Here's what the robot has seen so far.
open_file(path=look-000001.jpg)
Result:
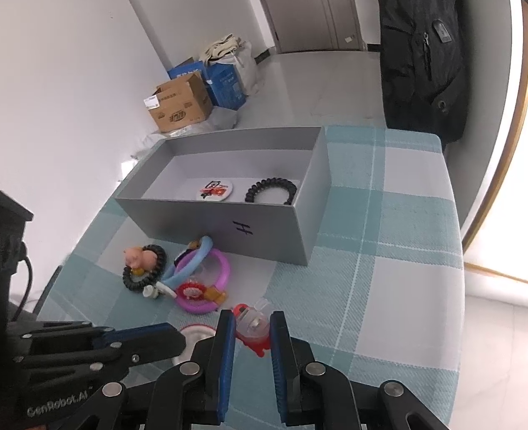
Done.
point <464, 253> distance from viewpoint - 39.0 centimeters
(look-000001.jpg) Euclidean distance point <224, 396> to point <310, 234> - 13.6 centimeters
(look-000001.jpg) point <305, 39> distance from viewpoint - 200.6 centimeters
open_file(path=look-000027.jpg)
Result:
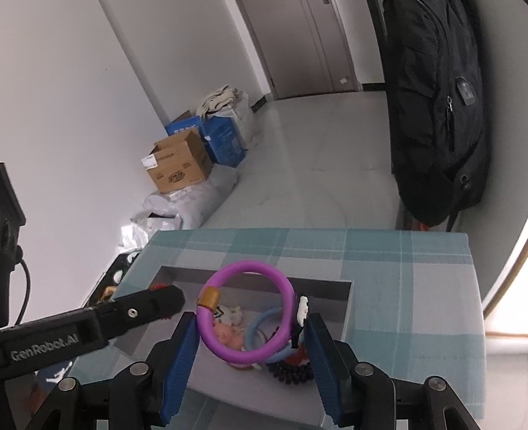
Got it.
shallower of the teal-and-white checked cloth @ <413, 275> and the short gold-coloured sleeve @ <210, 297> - The short gold-coloured sleeve
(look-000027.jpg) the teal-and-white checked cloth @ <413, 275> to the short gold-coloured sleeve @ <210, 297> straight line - 19.1 centimeters
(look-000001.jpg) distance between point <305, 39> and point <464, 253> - 237.6 centimeters
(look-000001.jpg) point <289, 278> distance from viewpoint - 18.4 centimeters
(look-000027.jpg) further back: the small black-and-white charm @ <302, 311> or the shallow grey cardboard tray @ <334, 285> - The shallow grey cardboard tray
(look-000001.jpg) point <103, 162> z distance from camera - 97.8 centimeters
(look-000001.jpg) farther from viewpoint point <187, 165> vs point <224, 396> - Point <187, 165>
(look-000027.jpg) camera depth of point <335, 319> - 18.5 centimeters
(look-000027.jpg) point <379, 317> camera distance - 18.9 centimeters
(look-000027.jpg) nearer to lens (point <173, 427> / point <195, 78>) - Point <173, 427>
